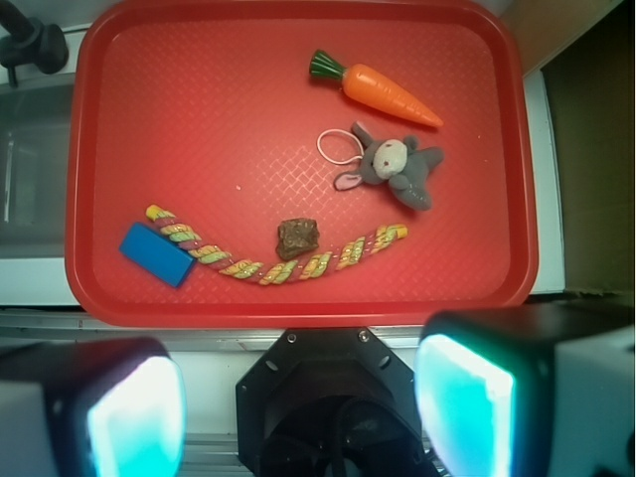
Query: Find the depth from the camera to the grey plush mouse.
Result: 25.8 centimeters
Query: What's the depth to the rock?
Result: 26.6 centimeters
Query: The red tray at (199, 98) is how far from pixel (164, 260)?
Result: 14.9 centimeters
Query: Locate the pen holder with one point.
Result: Not in frame
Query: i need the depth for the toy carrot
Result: 27.4 centimeters
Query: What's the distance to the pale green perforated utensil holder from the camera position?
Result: Not in view
